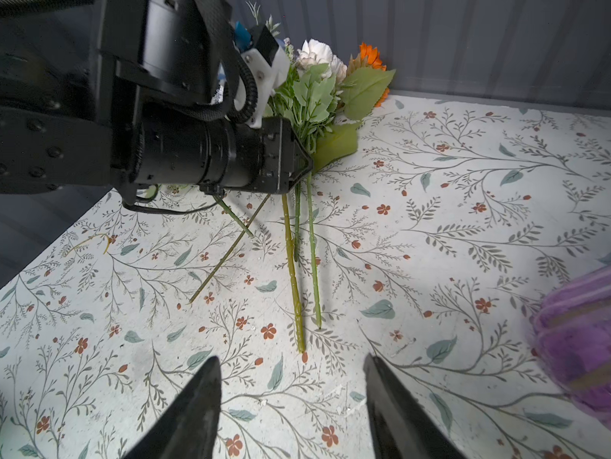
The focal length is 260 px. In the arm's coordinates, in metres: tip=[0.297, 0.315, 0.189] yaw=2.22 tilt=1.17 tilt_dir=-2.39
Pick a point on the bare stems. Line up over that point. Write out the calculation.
Bare stems: pixel (293, 282)
Spot straight below the gripper: (339, 417)
Gap right in the image ≈ -0.035 m
Gap up in the image ≈ 0.118 m
Image right, in the arm's axes = (cos(yaw), sin(yaw)) = (cos(2.22), sin(2.22)) = (-0.605, 0.797)
Image up, in the arm's axes = (-sin(yaw), cos(yaw)) = (-0.797, -0.605)
Move = gap right × image right + gap up × image up = -0.035 × (-0.605, 0.797) + 0.118 × (-0.797, -0.605) = (-0.073, -0.099) m
New position = tip + move = (0.297, 0.315) + (-0.073, -0.099) = (0.224, 0.216) m
Distance to move = √((-0.073)² + (-0.099)²) = 0.123 m
Already lined up (within 0.02 m)? 0.123 ≥ 0.02, so no
